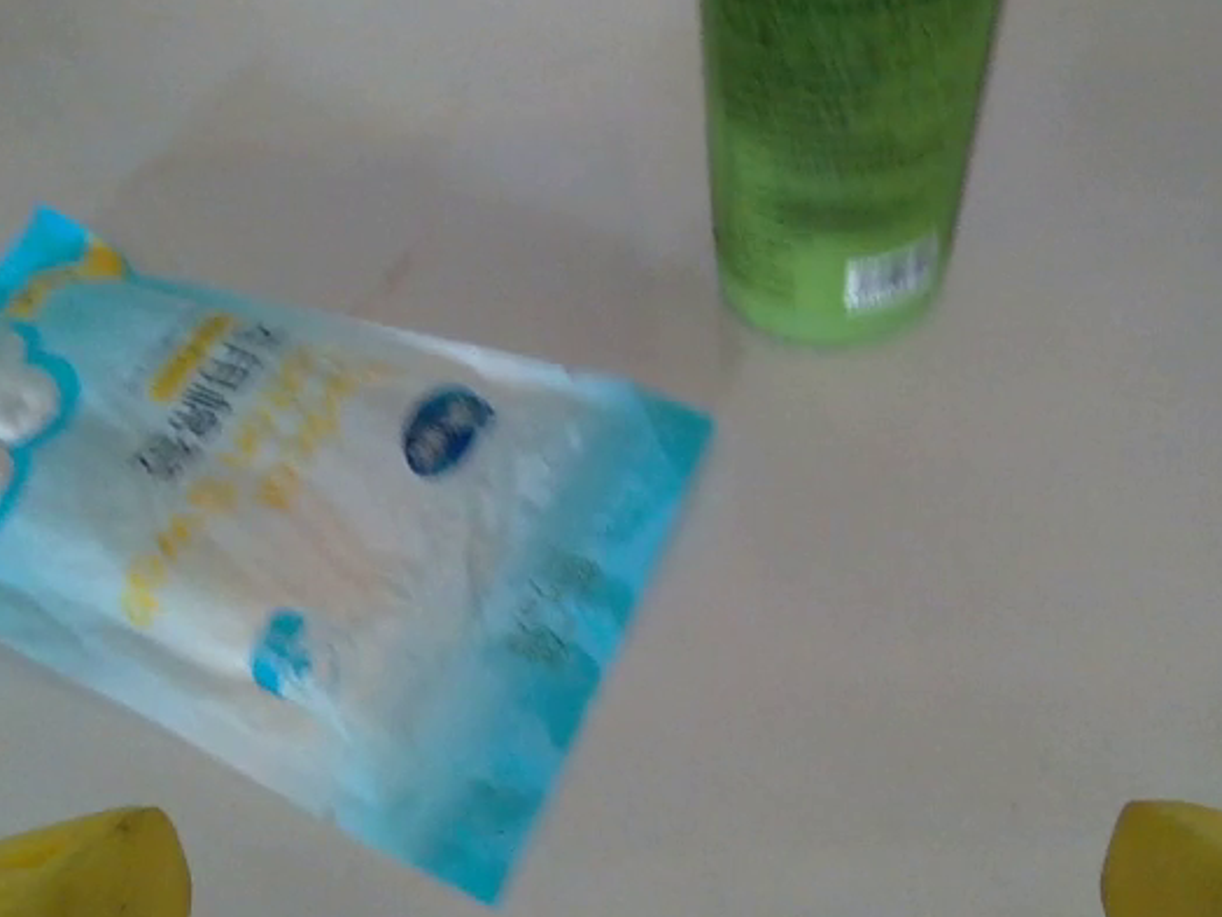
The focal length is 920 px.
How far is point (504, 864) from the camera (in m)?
0.140
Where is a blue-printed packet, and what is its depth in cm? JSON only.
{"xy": [276, 523], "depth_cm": 16.7}
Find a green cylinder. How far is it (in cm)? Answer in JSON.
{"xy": [850, 131], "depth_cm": 14.8}
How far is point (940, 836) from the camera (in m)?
0.135
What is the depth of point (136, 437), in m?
0.178
